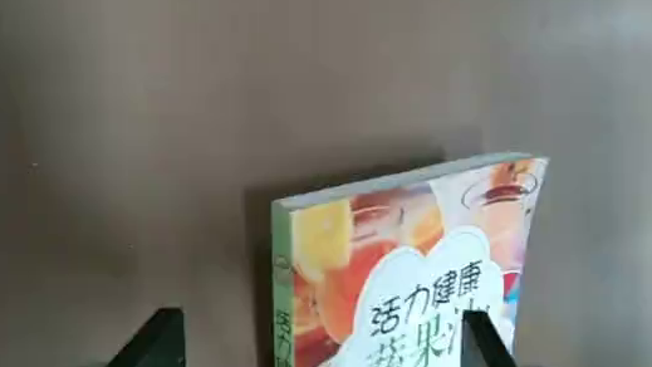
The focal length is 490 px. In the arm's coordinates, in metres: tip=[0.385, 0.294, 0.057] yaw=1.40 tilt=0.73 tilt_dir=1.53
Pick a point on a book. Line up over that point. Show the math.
Book: at (402, 294)
Where the gripper would land: (235, 278)
Gap right in the image ≈ 0.074 m
Gap up in the image ≈ -0.016 m
Image right, in the arm's axes = (cos(yaw), sin(yaw)) = (cos(1.40), sin(1.40)) = (0.170, 0.985)
Image up, in the arm's axes = (-sin(yaw), cos(yaw)) = (-0.985, 0.170)
Move = gap right × image right + gap up × image up = 0.074 × (0.170, 0.985) + (-0.016) × (-0.985, 0.170) = (0.028, 0.070) m
Target = tip + move = (0.385, 0.294) + (0.028, 0.070) = (0.413, 0.364) m
Distance to move = √(0.028² + 0.070²) = 0.075 m
Lined up already (within 0.02 m)? 0.075 ≥ 0.02, so no
